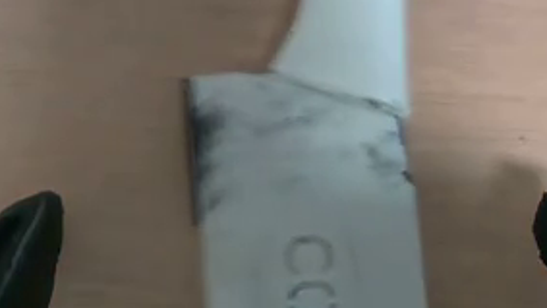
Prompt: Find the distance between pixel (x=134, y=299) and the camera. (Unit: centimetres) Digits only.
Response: 13.6

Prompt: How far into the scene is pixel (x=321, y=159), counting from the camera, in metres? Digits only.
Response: 0.134

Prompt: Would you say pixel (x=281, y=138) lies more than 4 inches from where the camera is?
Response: Yes.

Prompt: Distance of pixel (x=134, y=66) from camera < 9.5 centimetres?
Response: No.

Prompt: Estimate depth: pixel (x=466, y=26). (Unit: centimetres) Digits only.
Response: 16.8

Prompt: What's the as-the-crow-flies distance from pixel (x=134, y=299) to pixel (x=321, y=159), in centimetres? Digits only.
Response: 5.1

